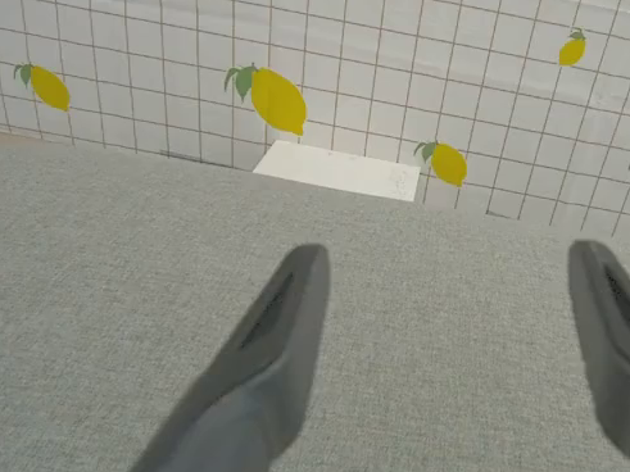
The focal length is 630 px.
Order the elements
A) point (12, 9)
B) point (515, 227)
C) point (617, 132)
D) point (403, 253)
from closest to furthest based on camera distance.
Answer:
1. point (403, 253)
2. point (515, 227)
3. point (617, 132)
4. point (12, 9)

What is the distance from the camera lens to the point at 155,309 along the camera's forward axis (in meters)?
0.292

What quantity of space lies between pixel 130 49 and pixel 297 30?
0.241 metres

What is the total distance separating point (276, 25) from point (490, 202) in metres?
0.390

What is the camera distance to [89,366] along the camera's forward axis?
264 mm

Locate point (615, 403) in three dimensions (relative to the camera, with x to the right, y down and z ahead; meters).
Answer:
(0.039, 0.022, 0.078)

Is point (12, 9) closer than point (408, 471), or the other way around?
point (408, 471)

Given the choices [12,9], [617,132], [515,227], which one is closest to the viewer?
[515,227]

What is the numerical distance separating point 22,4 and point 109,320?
784 mm

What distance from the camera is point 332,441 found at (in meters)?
0.233

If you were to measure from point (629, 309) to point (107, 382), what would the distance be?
0.707ft

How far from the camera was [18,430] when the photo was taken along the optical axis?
0.779 feet

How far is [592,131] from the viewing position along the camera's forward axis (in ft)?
2.673

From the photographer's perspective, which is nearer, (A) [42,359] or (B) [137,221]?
(A) [42,359]

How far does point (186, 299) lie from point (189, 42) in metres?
0.668

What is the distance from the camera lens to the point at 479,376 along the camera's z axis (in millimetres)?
261

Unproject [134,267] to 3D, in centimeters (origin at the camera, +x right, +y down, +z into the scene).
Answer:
(-8.5, 1.4, 31.9)

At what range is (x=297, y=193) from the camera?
0.402 m

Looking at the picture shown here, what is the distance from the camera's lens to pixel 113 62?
0.930m

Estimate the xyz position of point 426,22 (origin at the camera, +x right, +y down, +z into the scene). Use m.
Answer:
(0.144, -0.280, 0.793)

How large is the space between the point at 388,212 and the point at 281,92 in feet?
1.790

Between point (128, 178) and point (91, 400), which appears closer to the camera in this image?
point (91, 400)

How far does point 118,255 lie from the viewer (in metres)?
0.328
